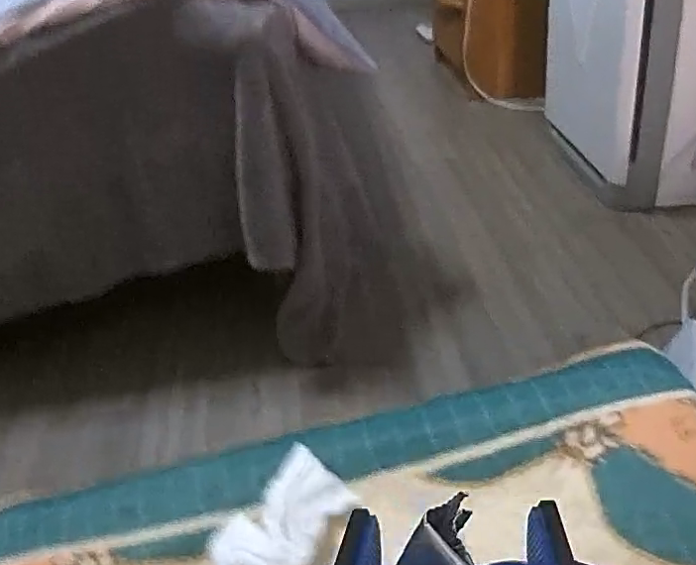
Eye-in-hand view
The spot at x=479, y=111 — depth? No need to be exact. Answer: 151 centimeters
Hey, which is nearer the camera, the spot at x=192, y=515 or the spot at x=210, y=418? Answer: the spot at x=192, y=515
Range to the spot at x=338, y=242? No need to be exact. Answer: 86 centimeters
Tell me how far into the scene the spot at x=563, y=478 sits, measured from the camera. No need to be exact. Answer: 33 centimeters
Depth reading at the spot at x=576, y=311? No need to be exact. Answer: 82 centimeters
